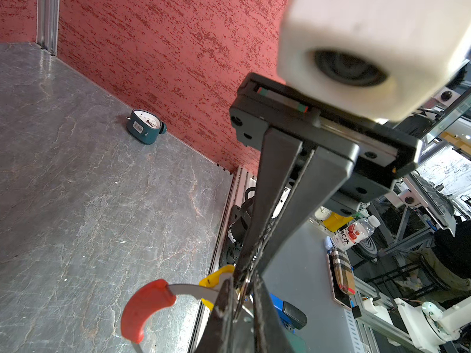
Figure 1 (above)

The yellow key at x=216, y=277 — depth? The yellow key at x=216, y=277 sits about 14.3 centimeters away.
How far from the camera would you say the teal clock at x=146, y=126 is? 56.6 centimeters or so.
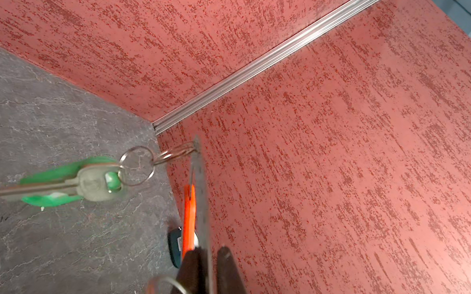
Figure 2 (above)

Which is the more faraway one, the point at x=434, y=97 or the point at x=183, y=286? The point at x=434, y=97 is the farther one.
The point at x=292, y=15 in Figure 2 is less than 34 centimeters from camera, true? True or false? false
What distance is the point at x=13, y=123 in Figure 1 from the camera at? Close to 42.9 centimeters.
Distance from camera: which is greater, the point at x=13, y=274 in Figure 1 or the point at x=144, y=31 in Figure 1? The point at x=144, y=31 in Figure 1 is more distant.
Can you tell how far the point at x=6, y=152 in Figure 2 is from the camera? It's about 37.9 centimeters away.
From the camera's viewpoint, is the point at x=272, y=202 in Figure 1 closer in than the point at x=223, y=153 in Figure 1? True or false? true
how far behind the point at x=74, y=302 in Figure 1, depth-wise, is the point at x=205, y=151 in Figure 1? Just about 49.7 centimeters.
